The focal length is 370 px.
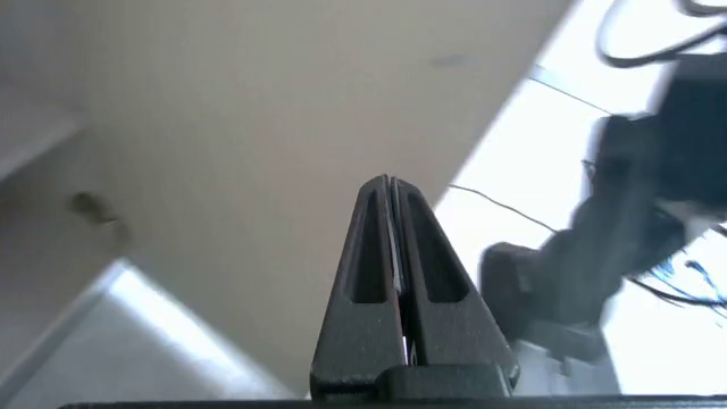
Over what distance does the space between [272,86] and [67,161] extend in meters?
0.365

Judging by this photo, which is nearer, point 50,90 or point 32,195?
point 50,90

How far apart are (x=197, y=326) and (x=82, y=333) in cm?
18.2

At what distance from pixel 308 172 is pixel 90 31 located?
266 millimetres

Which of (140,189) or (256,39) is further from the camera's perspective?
(140,189)

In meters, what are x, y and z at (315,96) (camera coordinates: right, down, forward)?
(-0.050, -0.118, 0.392)

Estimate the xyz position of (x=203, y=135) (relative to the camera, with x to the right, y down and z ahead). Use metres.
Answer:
(-0.192, -0.087, 0.448)

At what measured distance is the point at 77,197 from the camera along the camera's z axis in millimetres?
591

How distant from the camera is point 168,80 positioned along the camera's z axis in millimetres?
399

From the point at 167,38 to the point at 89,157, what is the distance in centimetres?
25.9

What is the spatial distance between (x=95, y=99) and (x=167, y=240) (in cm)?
25.6

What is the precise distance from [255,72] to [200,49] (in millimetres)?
56

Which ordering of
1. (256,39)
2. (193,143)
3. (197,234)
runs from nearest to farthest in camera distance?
1. (256,39)
2. (193,143)
3. (197,234)

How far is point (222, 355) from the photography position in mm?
700

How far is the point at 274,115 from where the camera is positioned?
0.417 meters

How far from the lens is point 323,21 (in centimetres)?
33.8

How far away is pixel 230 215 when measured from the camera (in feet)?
1.794

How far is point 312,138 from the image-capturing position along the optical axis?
42.7cm

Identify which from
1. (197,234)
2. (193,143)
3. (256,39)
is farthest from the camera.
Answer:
(197,234)

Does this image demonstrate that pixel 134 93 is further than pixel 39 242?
No

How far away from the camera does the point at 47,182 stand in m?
0.580

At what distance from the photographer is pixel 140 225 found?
59.4cm

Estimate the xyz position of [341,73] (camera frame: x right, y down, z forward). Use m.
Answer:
(-0.021, -0.133, 0.367)
